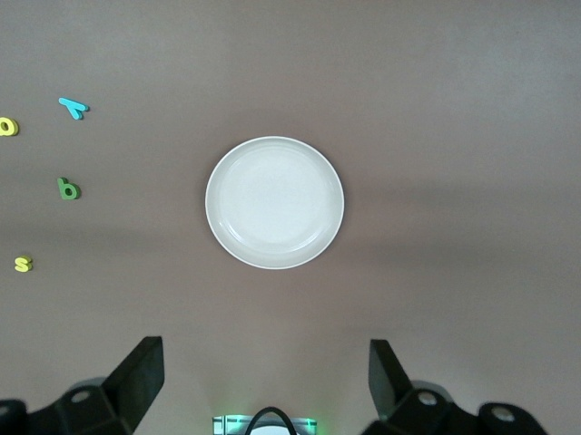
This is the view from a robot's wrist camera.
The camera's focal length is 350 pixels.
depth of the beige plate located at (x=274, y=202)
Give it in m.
0.521

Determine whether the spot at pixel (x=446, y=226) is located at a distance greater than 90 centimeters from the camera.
no

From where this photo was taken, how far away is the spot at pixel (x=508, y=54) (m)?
0.463

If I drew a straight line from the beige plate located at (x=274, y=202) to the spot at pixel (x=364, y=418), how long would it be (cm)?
45.6

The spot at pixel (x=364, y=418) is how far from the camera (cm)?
66.0

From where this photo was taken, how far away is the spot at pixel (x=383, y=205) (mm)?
527

